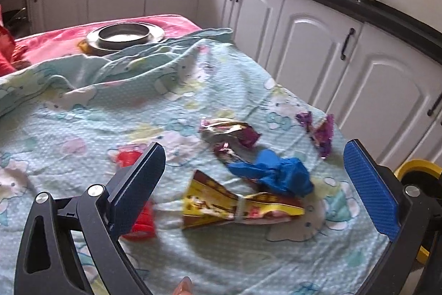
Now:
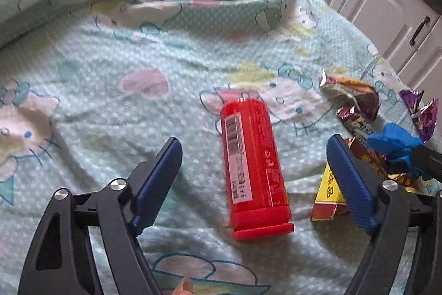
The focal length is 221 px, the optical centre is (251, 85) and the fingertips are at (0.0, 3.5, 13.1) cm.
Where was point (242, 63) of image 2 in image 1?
[139, 124]
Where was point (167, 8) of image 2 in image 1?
[88, 91]
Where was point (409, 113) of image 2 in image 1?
[307, 134]
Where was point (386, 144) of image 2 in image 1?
[244, 169]
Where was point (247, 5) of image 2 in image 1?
[144, 77]
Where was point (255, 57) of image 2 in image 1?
[149, 118]
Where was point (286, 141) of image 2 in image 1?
[164, 176]
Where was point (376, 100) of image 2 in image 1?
[251, 132]
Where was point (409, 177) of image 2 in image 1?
[272, 194]
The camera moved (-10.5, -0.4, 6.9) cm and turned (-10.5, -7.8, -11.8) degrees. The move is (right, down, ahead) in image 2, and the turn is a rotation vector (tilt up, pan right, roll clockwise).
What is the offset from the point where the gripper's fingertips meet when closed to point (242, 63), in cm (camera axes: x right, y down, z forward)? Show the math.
Match in image 1: (139, 124)
Lens distortion: too large to triangulate
Depth: about 21.4 cm
Right of the camera = (x - centre x) * depth / focal length = (242 - 251) * 21.4 / 221 = -0.9 cm
Down from the camera = (y - centre y) * depth / focal length = (63 - 85) * 21.4 / 221 = -2.1 cm
From the fingertips = (right, down, depth) - fingertips = (-0.9, -2.1, 21.4) - (0.0, 3.5, 13.1) = (-0.9, -5.6, 8.3) cm
Would the fingertips close on that exact spot? no
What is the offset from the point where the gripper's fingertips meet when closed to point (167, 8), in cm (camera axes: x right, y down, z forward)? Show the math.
Match in image 1: (88, 91)
Lens distortion: too large to triangulate
Depth: about 21.2 cm
Right of the camera: about -8.9 cm
Down from the camera: about -8.2 cm
From the fingertips = (right, down, depth) - fingertips = (-8.9, -8.2, 21.2) - (0.0, 3.5, 13.1) = (-8.9, -11.7, 8.1) cm
Would the fingertips close on that exact spot? no
